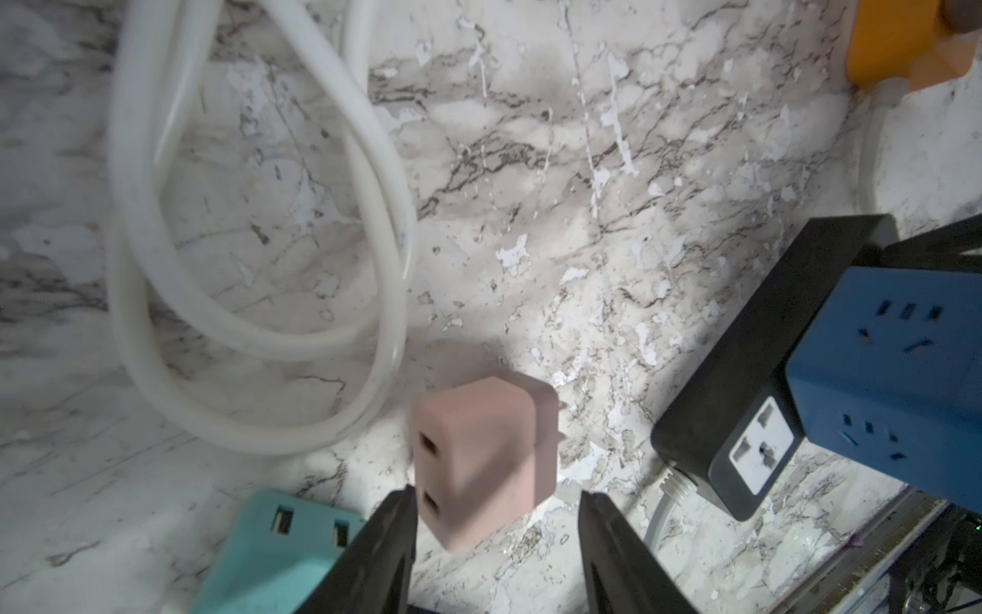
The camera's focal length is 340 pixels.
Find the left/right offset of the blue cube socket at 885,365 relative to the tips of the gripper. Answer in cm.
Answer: right: 14.5
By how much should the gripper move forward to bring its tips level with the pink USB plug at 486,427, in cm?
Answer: 1.3
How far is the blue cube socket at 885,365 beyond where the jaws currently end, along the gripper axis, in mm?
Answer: 43
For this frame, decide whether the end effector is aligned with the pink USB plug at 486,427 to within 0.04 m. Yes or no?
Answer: Yes
